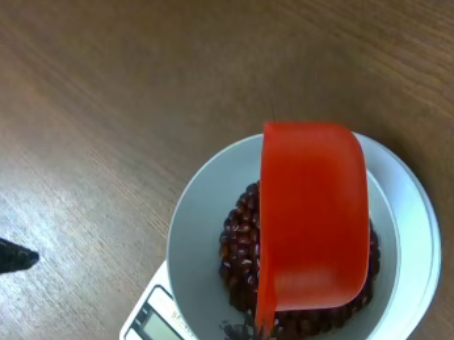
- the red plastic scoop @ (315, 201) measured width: 3.0 centimetres
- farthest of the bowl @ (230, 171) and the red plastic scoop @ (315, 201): the bowl
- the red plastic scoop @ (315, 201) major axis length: 5.3 centimetres
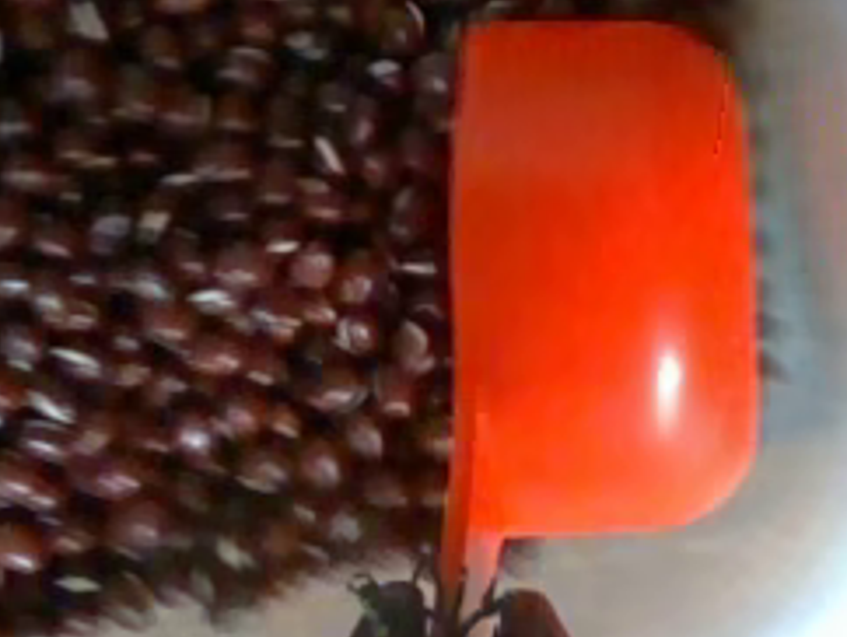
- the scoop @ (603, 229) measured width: 3.2 centimetres
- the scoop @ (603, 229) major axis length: 5.6 centimetres
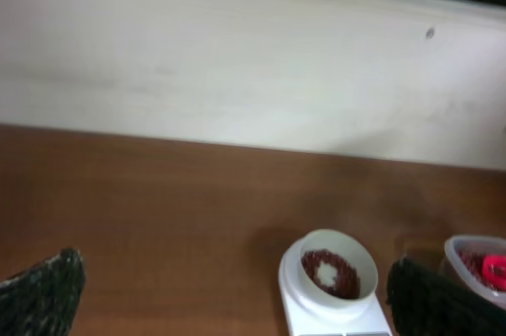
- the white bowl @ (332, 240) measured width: 11.9 centimetres
